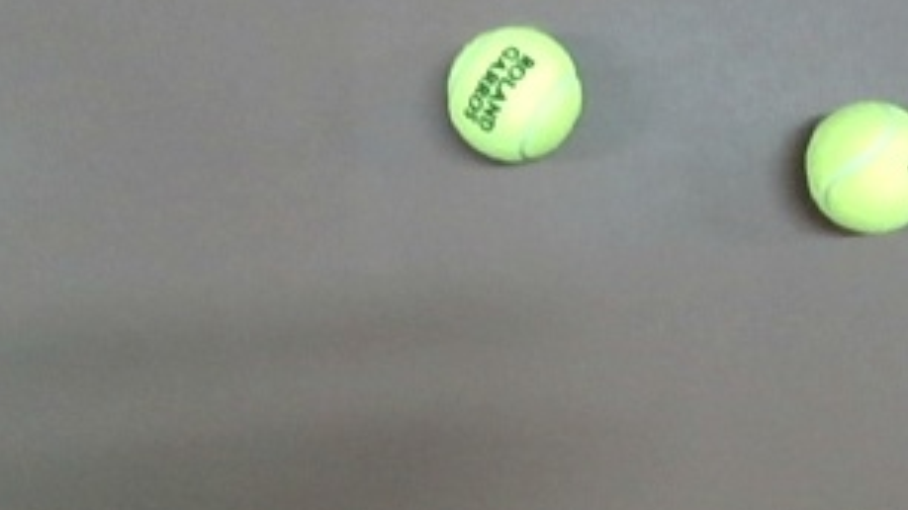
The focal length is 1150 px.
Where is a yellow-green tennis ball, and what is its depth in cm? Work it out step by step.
Position in the image: (511, 75)
Endpoints: (516, 28), (516, 161)
Span in the image = 161 − 28 = 133 px
Actual span ≈ 6.7 cm
Depth = focal length × actual span / span in the image = 1150 × 6.7 / 133 = 57.9 cm
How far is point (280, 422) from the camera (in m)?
0.61
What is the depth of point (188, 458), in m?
0.61
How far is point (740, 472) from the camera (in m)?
0.62
